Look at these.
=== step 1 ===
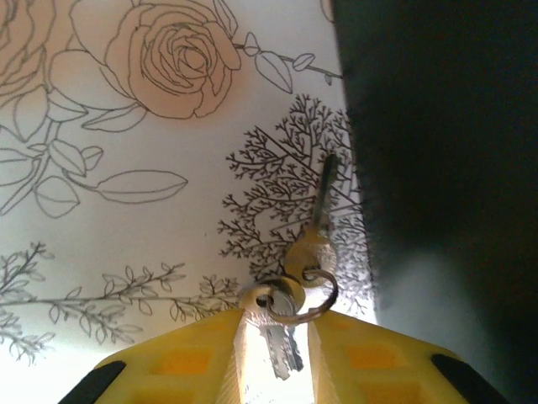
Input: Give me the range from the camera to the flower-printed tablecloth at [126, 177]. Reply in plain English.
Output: From the lens, the flower-printed tablecloth at [126, 177] is about 3.1 inches away.
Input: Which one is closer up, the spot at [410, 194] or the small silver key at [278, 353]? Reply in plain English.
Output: Weighing the spot at [410, 194] against the small silver key at [278, 353] for camera distance, the nearer is the spot at [410, 194].
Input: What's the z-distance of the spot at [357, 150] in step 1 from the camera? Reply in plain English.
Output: The spot at [357, 150] in step 1 is at a depth of 3.5 inches.
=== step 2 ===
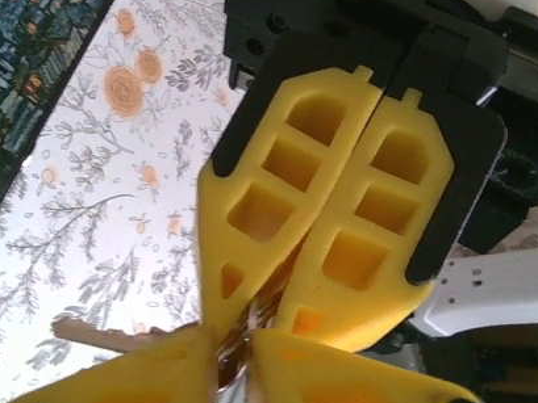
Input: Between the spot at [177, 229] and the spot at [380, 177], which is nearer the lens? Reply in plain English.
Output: When the spot at [380, 177] and the spot at [177, 229] are compared by distance to the camera, the closer is the spot at [380, 177].
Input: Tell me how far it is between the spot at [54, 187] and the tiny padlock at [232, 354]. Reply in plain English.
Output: The distance of the spot at [54, 187] from the tiny padlock at [232, 354] is about 9.9 inches.
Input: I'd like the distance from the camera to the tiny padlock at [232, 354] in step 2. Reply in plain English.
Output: The estimated depth of the tiny padlock at [232, 354] in step 2 from the camera is 3.9 inches.
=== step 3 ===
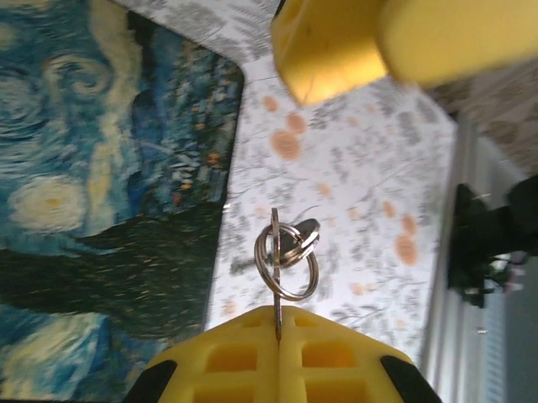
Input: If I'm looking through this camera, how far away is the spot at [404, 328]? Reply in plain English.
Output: Along the camera's viewing axis, the spot at [404, 328] is 14.3 inches out.
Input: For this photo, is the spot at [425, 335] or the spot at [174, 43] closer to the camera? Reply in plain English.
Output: Depth-wise, of the spot at [425, 335] and the spot at [174, 43], the nearer is the spot at [174, 43].
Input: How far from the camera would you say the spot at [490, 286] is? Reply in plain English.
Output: The camera is separated from the spot at [490, 286] by 18.4 inches.
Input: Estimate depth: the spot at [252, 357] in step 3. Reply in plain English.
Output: The spot at [252, 357] in step 3 has a depth from the camera of 2.7 inches.
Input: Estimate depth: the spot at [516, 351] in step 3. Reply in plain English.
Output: The distance from the camera to the spot at [516, 351] in step 3 is 17.7 inches.
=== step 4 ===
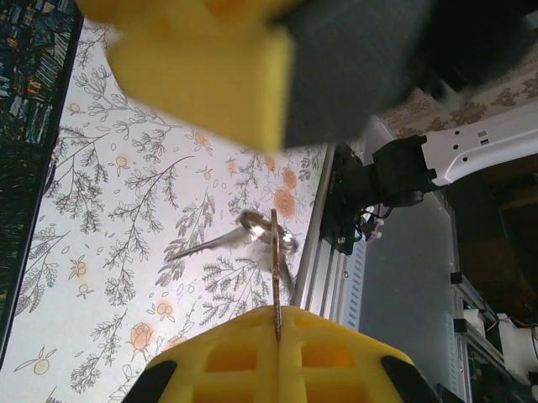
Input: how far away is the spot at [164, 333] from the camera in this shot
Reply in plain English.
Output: The camera depth at the spot at [164, 333] is 10.6 inches.
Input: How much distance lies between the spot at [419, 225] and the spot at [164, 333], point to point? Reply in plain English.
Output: The spot at [419, 225] and the spot at [164, 333] sit about 25.6 inches from each other.
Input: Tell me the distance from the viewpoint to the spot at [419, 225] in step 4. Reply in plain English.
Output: The distance between the lens and the spot at [419, 225] in step 4 is 29.7 inches.
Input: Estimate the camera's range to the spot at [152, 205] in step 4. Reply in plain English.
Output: From the lens, the spot at [152, 205] in step 4 is about 11.5 inches away.
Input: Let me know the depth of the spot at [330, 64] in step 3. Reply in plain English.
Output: Along the camera's viewing axis, the spot at [330, 64] in step 3 is 3.9 inches out.
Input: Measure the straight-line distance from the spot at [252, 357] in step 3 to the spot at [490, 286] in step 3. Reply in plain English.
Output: Measured point to point, the spot at [252, 357] in step 3 and the spot at [490, 286] in step 3 are 20.3 inches apart.
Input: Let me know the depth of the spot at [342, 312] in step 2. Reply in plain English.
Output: The camera sees the spot at [342, 312] in step 2 at a depth of 3.9 inches.
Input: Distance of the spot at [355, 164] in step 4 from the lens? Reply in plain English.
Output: The z-distance from the camera to the spot at [355, 164] in step 4 is 22.9 inches.
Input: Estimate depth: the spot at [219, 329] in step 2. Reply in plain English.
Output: Along the camera's viewing axis, the spot at [219, 329] in step 2 is 3.9 inches out.
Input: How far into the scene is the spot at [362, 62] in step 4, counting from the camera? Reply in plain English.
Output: Relative to the camera, the spot at [362, 62] in step 4 sits at a depth of 2.7 inches.
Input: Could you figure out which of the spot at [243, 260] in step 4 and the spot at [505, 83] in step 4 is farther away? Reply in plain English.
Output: From the camera's viewpoint, the farther of the spot at [243, 260] in step 4 and the spot at [505, 83] in step 4 is the spot at [505, 83] in step 4.
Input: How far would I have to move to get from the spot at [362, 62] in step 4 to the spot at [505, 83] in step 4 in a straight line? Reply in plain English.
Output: The real-world distance between the spot at [362, 62] in step 4 and the spot at [505, 83] in step 4 is approximately 25.6 inches.
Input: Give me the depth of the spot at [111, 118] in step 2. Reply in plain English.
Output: Looking through the camera, the spot at [111, 118] in step 2 is about 14.2 inches away.
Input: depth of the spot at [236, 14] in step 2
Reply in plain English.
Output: From where the picture was taken, the spot at [236, 14] in step 2 is about 5.4 inches away.
